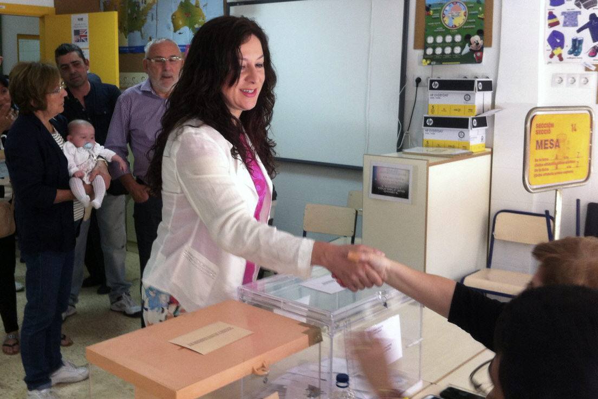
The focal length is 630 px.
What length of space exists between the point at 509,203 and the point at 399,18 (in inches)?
59.9

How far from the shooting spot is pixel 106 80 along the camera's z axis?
5.64 meters

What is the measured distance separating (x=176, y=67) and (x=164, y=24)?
2244 mm

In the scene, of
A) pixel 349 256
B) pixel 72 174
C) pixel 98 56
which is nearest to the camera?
pixel 349 256

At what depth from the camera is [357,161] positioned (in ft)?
15.9

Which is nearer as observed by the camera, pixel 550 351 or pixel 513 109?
pixel 550 351

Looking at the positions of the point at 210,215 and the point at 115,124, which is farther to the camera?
the point at 115,124

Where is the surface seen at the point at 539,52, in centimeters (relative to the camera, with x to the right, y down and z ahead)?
(154, -94, 404)

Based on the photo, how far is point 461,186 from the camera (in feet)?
13.2

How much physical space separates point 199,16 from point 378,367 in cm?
465

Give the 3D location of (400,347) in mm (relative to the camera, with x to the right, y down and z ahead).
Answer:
(259, 378, 1609)

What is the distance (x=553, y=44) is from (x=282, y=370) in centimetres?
340

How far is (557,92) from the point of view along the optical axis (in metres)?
4.04

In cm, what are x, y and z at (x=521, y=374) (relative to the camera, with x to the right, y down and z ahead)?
(25, 20, 71)

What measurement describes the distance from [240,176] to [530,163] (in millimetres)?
829

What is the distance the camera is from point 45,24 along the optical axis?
5996mm

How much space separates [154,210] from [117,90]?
3.85 ft

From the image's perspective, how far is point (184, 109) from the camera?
164 centimetres

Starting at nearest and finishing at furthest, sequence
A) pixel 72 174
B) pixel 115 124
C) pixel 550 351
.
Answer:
pixel 550 351, pixel 72 174, pixel 115 124

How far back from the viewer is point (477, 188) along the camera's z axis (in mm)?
4195

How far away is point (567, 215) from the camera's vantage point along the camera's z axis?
413 cm

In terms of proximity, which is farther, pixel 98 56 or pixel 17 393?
pixel 98 56

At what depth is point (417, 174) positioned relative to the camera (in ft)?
12.3
